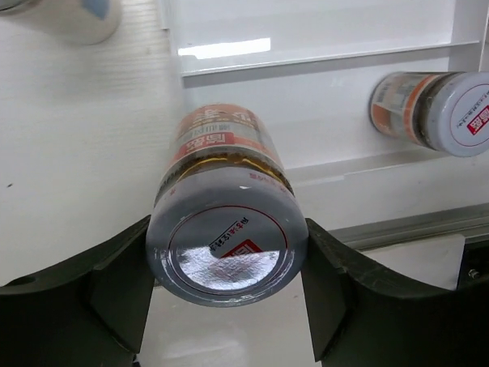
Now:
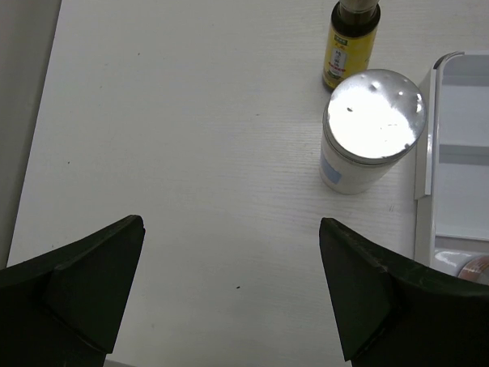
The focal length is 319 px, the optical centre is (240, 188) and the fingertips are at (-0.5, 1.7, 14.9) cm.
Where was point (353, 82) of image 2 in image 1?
out of view
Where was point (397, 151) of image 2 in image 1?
out of view
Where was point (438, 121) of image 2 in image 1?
out of view
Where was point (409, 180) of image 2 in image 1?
[159, 10]
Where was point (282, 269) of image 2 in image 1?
[52, 151]
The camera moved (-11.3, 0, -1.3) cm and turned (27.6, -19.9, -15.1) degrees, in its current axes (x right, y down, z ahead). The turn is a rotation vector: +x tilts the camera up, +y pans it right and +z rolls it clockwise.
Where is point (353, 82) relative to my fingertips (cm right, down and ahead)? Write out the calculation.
Match in image 1: out of view, so can't triangulate
Depth by eye ≈ 19.3 cm
Right of the camera = (x - centre x) × depth / focal length = (353 - 240) × 19.3 / 319 = 6.8 cm
Down from the camera = (y - centre y) × depth / focal length = (82 - 188) × 19.3 / 319 = -6.4 cm
From the fingertips = (right, down, depth) - fingertips = (6.8, -6.4, 19.3) - (-0.5, 1.7, 14.9) = (7.3, -8.1, 4.4) cm
Between the fingers? no
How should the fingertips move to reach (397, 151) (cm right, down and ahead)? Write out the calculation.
Match in image 1: out of view, so can't triangulate
Depth by eye ≈ 18.2 cm
Right of the camera = (x - centre x) × depth / focal length = (397 - 240) × 18.2 / 319 = 9.0 cm
Down from the camera = (y - centre y) × depth / focal length = (151 - 188) × 18.2 / 319 = -2.1 cm
From the fingertips = (right, down, depth) - fingertips = (9.0, -2.1, 18.2) - (-0.5, 1.7, 14.9) = (9.5, -3.8, 3.3) cm
Between the fingers? no
